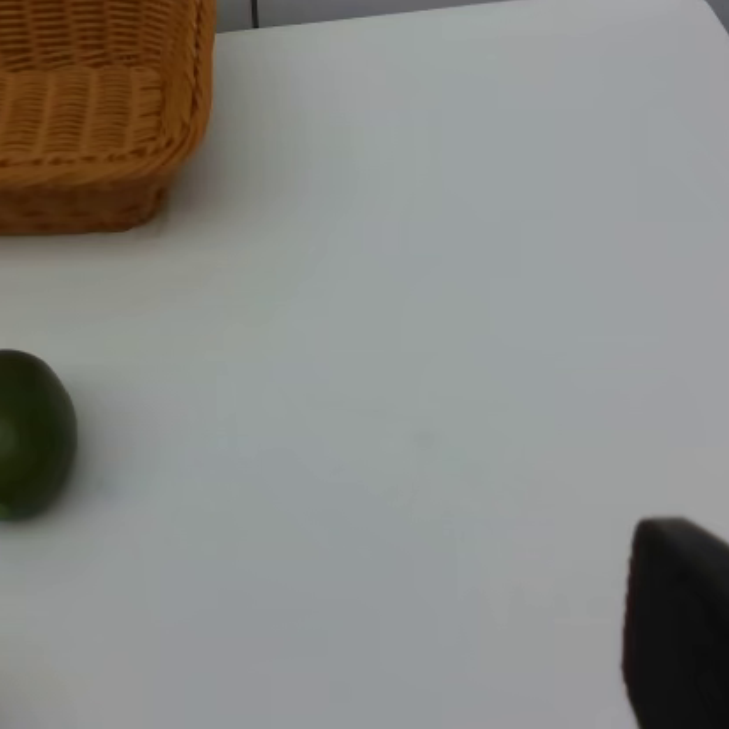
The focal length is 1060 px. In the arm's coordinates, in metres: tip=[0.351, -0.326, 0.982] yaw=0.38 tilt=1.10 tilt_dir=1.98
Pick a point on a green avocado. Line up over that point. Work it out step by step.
Green avocado: at (2, 432)
Spot straight below the gripper: below the picture
Offset right in the picture ≈ -0.101 m
Offset up in the picture ≈ 0.177 m
Picture right, in the arm's axes = (cos(yaw), sin(yaw)) = (cos(0.38), sin(0.38)) = (0.929, 0.371)
Picture up, in the arm's axes = (-sin(yaw), cos(yaw)) = (-0.371, 0.929)
Move = offset right · picture right + offset up · picture up = -0.101 · (0.929, 0.371) + 0.177 · (-0.371, 0.929) = (-0.159, 0.127) m
Target = tip + move = (0.351, -0.326) + (-0.159, 0.127) = (0.192, -0.199) m
Length of the move = √((-0.159)² + 0.127²) = 0.203 m
Lined up already (within 0.02 m)? 0.203 ≥ 0.02, so no
